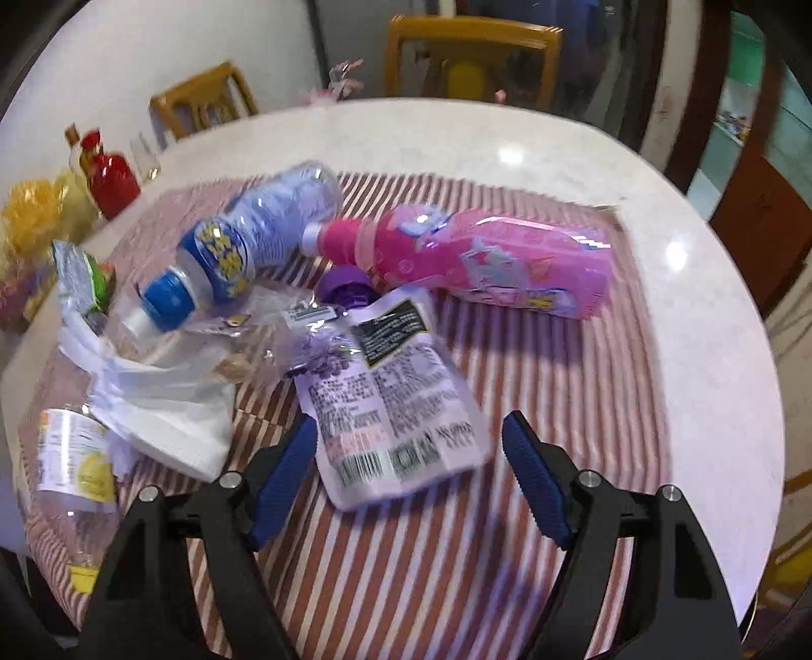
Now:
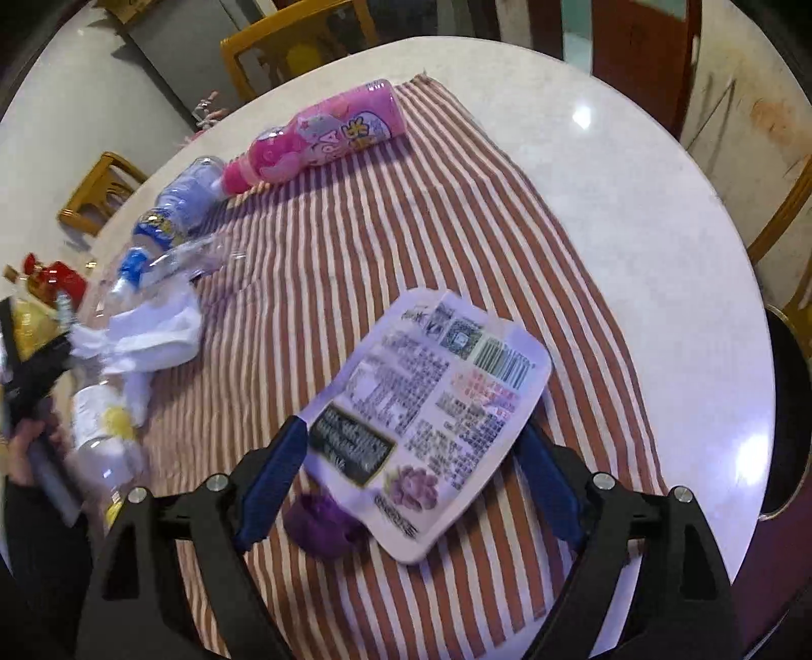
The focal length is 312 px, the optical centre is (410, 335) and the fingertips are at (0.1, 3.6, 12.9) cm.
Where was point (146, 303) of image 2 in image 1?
[161, 369]
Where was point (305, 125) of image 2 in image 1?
[481, 259]
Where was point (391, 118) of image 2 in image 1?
[588, 308]
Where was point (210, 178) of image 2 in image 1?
[313, 208]
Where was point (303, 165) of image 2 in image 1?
[442, 287]
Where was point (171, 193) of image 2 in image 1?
[255, 205]
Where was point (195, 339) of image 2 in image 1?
[212, 467]
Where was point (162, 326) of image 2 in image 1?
[173, 417]
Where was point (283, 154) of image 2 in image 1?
[428, 275]
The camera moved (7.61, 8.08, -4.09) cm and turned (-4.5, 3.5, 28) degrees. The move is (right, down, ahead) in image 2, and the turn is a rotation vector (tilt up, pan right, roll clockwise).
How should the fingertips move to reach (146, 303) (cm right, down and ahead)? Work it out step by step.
Same point in image 1: (161, 369)
Lens distortion: too large to triangulate
Estimated depth ≈ 15.4 cm
Right of the camera ≈ -18.0 cm
Down from the camera ≈ -2.1 cm
From the fingertips = (right, down, depth) - fingertips = (-18.0, -2.1, 15.4) - (0.1, 3.6, 12.9) = (-18.1, -5.7, 2.5) cm
If I closed now, would that point be between the fingertips? no
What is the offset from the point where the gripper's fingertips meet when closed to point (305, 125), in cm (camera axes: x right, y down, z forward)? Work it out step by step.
Same point in image 1: (481, 259)
Lens distortion: too large to triangulate
Estimated depth ≈ 18.4 cm
Right of the camera ≈ -7.8 cm
Down from the camera ≈ -15.6 cm
From the fingertips = (right, down, depth) - fingertips = (-7.8, -15.6, 18.4) - (0.1, 3.6, 12.9) = (-7.9, -19.2, 5.5) cm
If I closed now, would that point be between the fingertips? no
